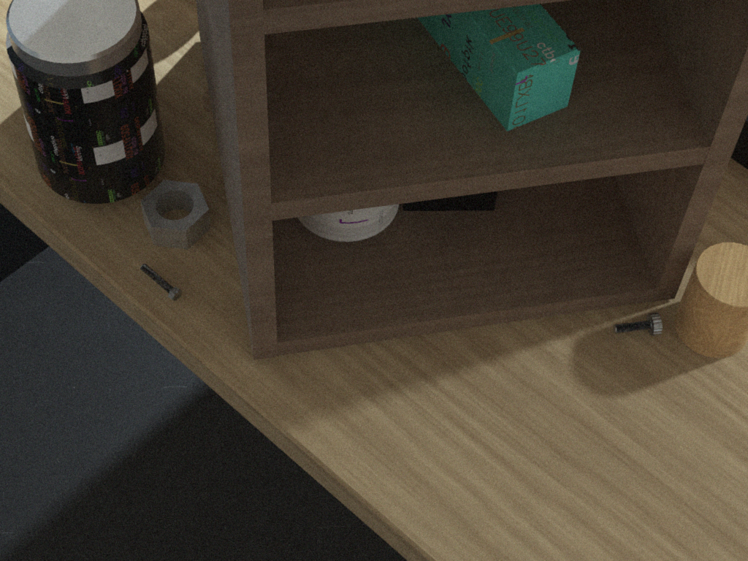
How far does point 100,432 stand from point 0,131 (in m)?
0.703

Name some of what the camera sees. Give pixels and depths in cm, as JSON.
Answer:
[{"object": "bolt", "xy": [162, 283], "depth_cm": 84.2}, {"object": "jar", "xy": [88, 95], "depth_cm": 79.2}]

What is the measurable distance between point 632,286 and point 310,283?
201 mm

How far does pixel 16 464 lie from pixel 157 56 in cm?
72.5

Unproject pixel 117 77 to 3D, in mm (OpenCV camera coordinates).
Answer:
(-151, -120, 792)

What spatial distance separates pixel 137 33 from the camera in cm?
79.5

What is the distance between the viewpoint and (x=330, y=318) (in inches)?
32.22

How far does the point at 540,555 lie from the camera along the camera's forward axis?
75.4 cm

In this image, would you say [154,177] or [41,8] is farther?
[154,177]

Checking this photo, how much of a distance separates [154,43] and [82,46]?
7.59 inches

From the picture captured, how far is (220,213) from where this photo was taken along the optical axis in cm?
88.2

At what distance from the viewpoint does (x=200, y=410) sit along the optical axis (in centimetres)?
157.9

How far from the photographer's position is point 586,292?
83.6 centimetres

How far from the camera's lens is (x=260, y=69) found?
2.007 ft

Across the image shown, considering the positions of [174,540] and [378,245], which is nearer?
[378,245]

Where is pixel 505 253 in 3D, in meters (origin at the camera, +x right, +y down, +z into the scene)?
(0.084, -0.017, 0.851)

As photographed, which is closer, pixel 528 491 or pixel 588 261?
pixel 528 491

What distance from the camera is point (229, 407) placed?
62.30 inches
